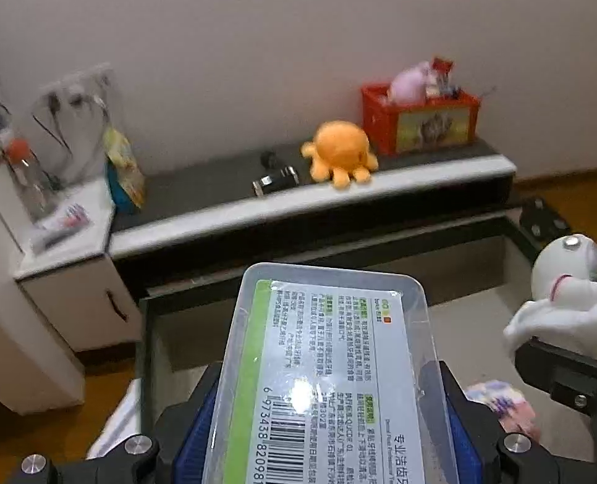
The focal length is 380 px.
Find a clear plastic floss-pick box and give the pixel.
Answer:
(330, 408)

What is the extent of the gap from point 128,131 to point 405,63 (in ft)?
2.937

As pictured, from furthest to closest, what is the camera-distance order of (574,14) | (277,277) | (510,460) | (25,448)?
(574,14) > (25,448) > (277,277) > (510,460)

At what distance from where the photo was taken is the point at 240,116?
3.650 feet

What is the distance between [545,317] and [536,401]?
129 millimetres

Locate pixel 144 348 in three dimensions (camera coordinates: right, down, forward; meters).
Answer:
(-0.096, 0.064, 0.217)

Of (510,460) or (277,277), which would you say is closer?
(510,460)

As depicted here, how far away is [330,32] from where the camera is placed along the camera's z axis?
3.308 ft

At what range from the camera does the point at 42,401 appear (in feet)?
2.964

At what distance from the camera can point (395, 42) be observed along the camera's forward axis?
1062mm

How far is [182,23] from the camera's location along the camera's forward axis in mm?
894

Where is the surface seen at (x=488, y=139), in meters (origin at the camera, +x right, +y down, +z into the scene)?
(0.758, -0.427, 1.366)

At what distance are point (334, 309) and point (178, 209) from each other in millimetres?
927

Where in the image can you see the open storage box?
(154, 352)

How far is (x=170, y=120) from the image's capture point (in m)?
1.062

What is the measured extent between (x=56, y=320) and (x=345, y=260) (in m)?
1.013

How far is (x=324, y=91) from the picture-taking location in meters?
1.124

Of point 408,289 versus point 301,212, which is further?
point 301,212

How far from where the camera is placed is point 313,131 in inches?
47.28
